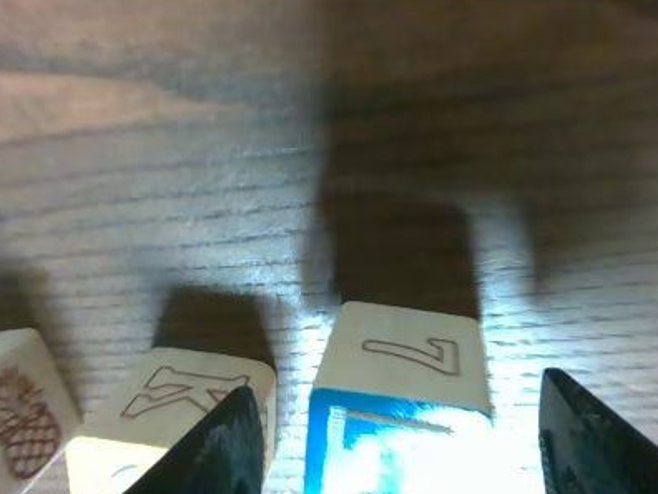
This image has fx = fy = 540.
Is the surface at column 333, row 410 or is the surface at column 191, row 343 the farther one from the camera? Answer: Depth comparison of the surface at column 333, row 410 and the surface at column 191, row 343: the farther is the surface at column 191, row 343.
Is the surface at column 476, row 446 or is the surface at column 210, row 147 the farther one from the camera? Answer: Depth comparison of the surface at column 476, row 446 and the surface at column 210, row 147: the farther is the surface at column 210, row 147.
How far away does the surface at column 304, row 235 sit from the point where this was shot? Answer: Looking through the camera, the surface at column 304, row 235 is about 111 mm away.
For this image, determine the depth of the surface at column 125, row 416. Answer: The surface at column 125, row 416 appears at a camera distance of 106 mm.
